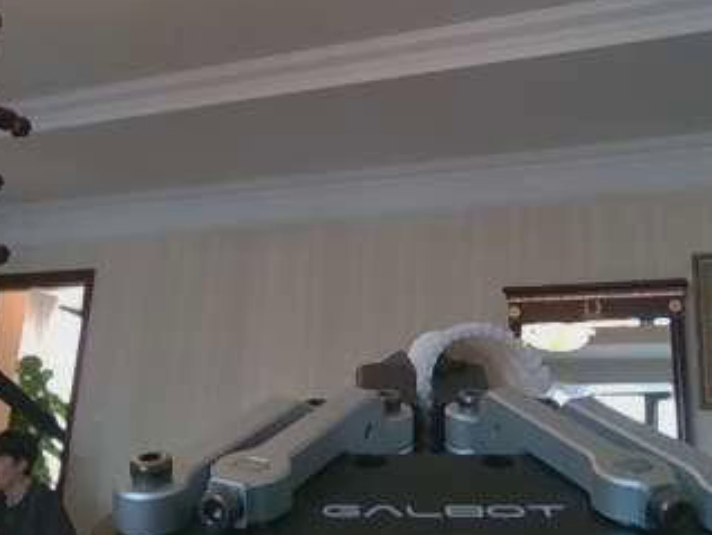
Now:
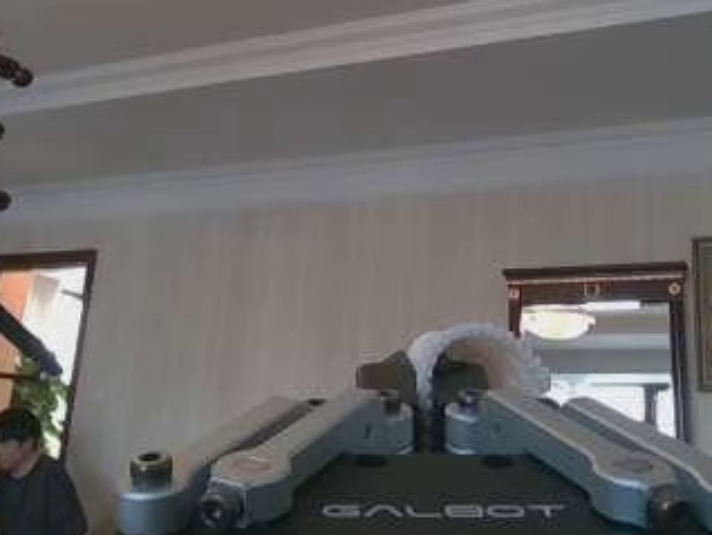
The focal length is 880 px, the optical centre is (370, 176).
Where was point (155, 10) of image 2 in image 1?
[152, 32]
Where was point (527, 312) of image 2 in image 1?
[527, 328]
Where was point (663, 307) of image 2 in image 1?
[664, 323]
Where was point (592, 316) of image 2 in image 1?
[592, 330]
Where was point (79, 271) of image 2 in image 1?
[78, 289]
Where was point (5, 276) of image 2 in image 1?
[3, 295]
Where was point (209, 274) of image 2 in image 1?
[208, 293]
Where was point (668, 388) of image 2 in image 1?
[669, 398]
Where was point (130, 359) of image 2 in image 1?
[130, 379]
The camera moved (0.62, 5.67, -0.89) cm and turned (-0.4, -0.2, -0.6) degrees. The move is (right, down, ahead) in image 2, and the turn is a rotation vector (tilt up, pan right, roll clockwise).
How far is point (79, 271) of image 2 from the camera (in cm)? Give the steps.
Match in image 1: (78, 289)
Lens distortion: small
Without the rotation = (78, 289) rotated by (0.4, 0.2, 0.6) degrees = (81, 280)
Shift in y = 280 - 271 = 9 px, too small to triangulate
Depth ~ 494.9 cm
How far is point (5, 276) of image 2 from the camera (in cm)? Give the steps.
Match in image 1: (3, 295)
Lens distortion: small
Without the rotation = (3, 295) rotated by (0.4, 0.2, 0.6) degrees = (6, 285)
Shift in y = 285 - 276 = 9 px, too small to triangulate
Depth ~ 519.6 cm
